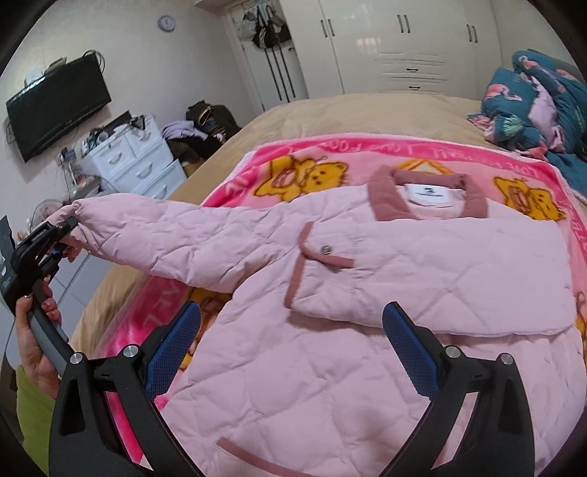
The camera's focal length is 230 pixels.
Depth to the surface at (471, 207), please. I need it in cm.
Looks like 28.9 centimeters.
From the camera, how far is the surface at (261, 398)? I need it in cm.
The surface at (261, 398) sits about 19.2 centimeters away.
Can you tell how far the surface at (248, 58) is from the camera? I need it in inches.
The surface at (248, 58) sits about 93.0 inches away.
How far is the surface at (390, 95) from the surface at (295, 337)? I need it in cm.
It's about 152.4 centimeters.
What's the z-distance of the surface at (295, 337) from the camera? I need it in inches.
Approximately 9.5 inches.
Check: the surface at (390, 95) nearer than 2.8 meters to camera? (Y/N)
Y.
